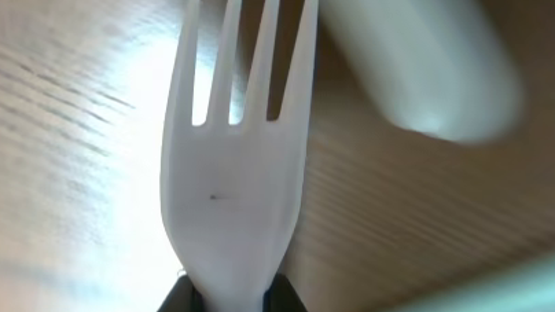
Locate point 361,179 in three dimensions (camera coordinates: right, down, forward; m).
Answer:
(0.027, 0.007, 0.150)

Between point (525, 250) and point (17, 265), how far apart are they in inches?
7.45

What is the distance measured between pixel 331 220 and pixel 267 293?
7.9 cm

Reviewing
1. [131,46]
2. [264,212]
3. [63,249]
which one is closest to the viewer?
[264,212]

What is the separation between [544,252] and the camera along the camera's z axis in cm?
17.1

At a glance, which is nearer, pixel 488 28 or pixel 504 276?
pixel 488 28

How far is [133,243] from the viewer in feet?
0.525

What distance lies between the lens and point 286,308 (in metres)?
0.077

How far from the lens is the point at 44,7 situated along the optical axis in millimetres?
115

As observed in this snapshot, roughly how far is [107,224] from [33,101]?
0.051 meters

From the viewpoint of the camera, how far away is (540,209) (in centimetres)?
16.0

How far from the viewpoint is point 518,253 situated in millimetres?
171

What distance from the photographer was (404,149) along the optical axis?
0.145 metres

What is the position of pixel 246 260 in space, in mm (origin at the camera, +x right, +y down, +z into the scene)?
(-6, 19, 83)

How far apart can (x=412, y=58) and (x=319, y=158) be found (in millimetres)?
40

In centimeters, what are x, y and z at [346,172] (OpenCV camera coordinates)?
(2.2, 0.5, 14.8)

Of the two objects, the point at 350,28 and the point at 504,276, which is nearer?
the point at 350,28

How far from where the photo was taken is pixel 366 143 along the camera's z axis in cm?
14.3

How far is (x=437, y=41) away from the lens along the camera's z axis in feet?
0.417

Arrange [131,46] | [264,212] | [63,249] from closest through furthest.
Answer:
[264,212] → [131,46] → [63,249]

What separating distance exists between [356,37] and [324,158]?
3.9 cm

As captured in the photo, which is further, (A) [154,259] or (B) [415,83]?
(A) [154,259]

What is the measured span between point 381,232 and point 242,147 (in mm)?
100
